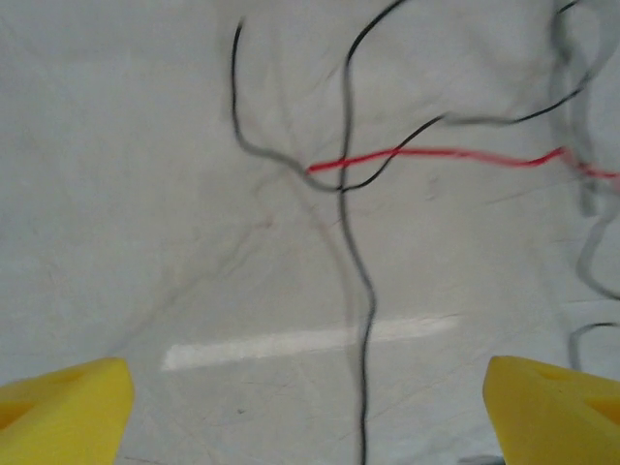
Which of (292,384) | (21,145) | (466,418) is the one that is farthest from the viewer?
(466,418)

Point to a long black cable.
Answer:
[369, 321]

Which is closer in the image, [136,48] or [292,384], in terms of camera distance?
[136,48]

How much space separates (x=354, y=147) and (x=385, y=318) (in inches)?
3.61

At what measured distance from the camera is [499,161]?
206 mm

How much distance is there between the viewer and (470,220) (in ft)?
0.681

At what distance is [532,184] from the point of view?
0.695 feet

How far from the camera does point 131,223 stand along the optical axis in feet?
0.577

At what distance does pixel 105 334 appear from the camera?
18.0 centimetres

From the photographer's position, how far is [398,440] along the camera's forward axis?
216mm

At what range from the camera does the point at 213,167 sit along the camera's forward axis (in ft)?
0.589

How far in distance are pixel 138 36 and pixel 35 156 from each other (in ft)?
0.228

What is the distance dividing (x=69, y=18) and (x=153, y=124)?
54mm

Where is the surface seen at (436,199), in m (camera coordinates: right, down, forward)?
(0.070, -0.018, 0.202)

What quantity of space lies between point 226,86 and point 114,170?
6.4 cm

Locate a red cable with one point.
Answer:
(426,153)

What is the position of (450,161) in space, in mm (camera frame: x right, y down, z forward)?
(78, -38, 201)

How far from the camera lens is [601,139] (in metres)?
0.216
